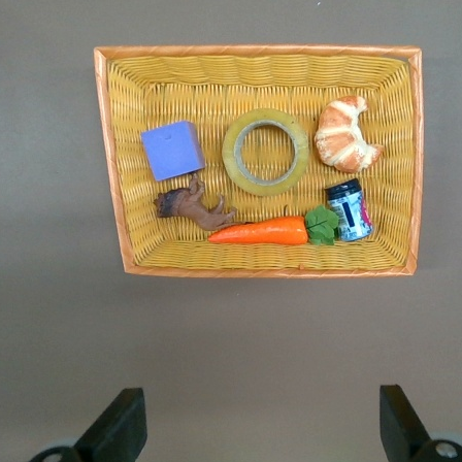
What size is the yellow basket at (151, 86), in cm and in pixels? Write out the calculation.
True size ≈ 38.9 cm
Opposite edges: (107, 160), (422, 160)
Apparent size = 422 − 107 = 315 px
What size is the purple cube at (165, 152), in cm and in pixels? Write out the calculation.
True size ≈ 6.6 cm
Opposite edges: (147, 158), (198, 142)
Apparent size = √((198 − 147)² + (158 − 142)²) = 53 px
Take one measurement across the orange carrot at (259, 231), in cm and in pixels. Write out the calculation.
True size ≈ 12.4 cm
Opposite edges: (218, 231), (306, 231)
Apparent size = 306 − 218 = 88 px
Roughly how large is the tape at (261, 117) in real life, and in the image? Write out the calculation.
True size ≈ 11.3 cm
Opposite edges: (266, 108), (266, 195)
Apparent size = 195 − 108 = 87 px
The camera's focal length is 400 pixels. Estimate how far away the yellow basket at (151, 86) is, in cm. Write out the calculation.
Distance from the camera = focal length × true size / apparent size = 400 × 38.9 / 315 = 49.4 cm
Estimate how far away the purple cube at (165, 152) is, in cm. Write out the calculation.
Distance from the camera = focal length × true size / apparent size = 400 × 6.6 / 53 = 49.8 cm
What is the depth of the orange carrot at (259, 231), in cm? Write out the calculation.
Distance from the camera = focal length × true size / apparent size = 400 × 12.4 / 88 = 56.4 cm
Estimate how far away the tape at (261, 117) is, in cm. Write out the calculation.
Distance from the camera = focal length × true size / apparent size = 400 × 11.3 / 87 = 52.0 cm
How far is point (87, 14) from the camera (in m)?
0.513
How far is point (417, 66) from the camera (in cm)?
47.3
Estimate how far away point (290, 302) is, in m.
0.594
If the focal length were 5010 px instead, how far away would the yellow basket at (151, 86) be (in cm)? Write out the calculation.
Distance from the camera = focal length × true size / apparent size = 5010 × 38.9 / 315 = 618.7 cm
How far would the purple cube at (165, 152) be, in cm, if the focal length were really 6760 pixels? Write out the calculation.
Distance from the camera = focal length × true size / apparent size = 6760 × 6.6 / 53 = 841.8 cm
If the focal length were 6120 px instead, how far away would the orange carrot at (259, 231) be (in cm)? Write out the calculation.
Distance from the camera = focal length × true size / apparent size = 6120 × 12.4 / 88 = 862.4 cm
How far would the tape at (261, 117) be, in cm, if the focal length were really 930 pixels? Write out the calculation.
Distance from the camera = focal length × true size / apparent size = 930 × 11.3 / 87 = 120.8 cm
